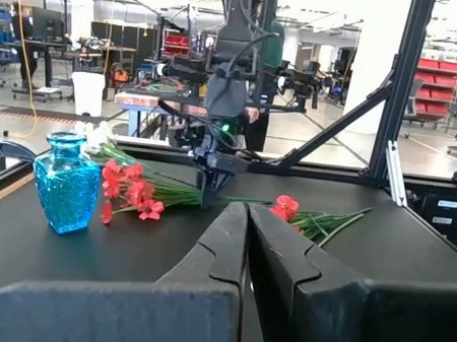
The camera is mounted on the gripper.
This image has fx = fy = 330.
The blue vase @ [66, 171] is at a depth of 16.4 in.
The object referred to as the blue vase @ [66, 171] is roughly 5.3 in long.
